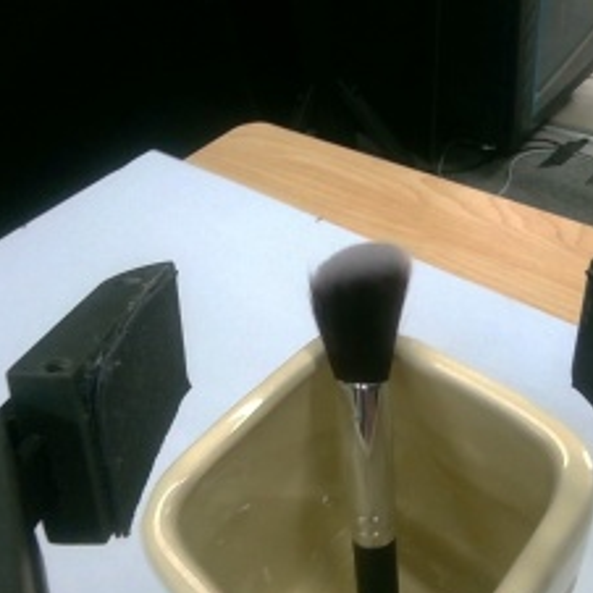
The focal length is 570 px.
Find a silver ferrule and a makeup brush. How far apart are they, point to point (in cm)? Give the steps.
Silver ferrule: pixel (371, 473), depth ≈ 14.6 cm
Makeup brush: pixel (358, 282), depth ≈ 13.4 cm
Gap in the image plane ≈ 4.9 cm
Depth gap = 14.6 - 13.4 = 1.2 cm
Total distance = sqrt(gap in the image plane^2 + depth gap^2) = sqrt(4.9^2 + 1.2^2) = 5.0 cm
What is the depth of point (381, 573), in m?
0.152
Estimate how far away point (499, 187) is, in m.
1.507
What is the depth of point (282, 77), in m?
1.420
